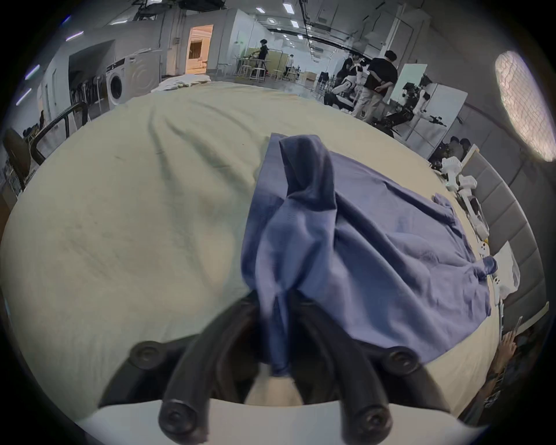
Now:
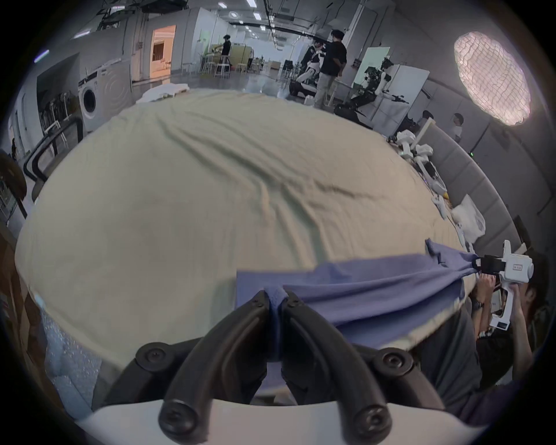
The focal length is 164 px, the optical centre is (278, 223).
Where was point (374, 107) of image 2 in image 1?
[409, 127]
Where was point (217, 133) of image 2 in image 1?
[212, 128]
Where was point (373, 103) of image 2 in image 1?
[408, 123]
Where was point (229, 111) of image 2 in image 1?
[244, 104]
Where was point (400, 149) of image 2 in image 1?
[445, 179]
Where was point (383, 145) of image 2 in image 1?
[429, 172]
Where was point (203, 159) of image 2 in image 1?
[168, 171]
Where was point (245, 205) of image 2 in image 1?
[204, 294]
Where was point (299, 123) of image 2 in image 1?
[337, 130]
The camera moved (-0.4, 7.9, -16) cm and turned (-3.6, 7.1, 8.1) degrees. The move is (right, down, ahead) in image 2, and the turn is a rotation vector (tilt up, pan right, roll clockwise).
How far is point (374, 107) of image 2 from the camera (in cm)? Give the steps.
Match in image 1: (409, 127)
Lens distortion: too large to triangulate
Estimated depth ≈ 262.0 cm
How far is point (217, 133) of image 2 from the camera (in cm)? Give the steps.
Match in image 1: (212, 128)
Lens distortion: too large to triangulate
Estimated depth ≈ 37.1 cm
